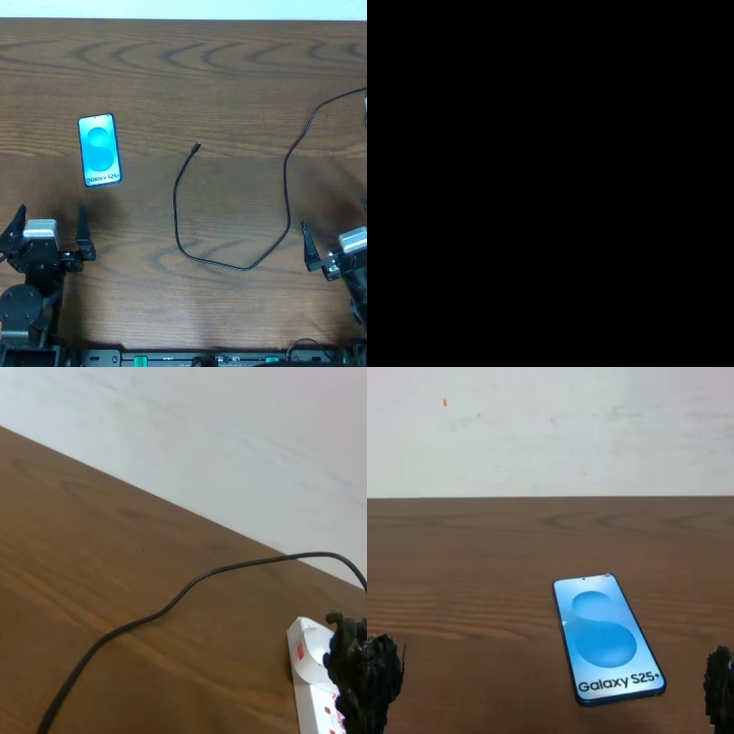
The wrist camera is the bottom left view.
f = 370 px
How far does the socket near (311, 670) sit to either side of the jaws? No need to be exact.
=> 6 inches to the right
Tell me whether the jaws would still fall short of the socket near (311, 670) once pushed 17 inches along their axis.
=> no
